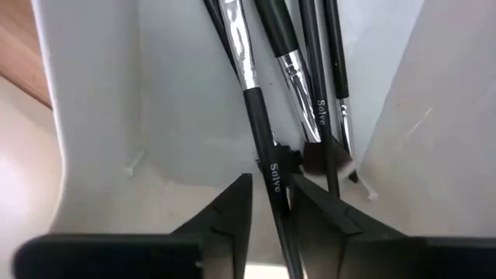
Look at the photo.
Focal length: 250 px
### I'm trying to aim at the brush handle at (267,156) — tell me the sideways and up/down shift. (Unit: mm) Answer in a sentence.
Aligning the claw with the brush handle at (267,156) in the end effector's frame takes 3mm left and 15mm up.

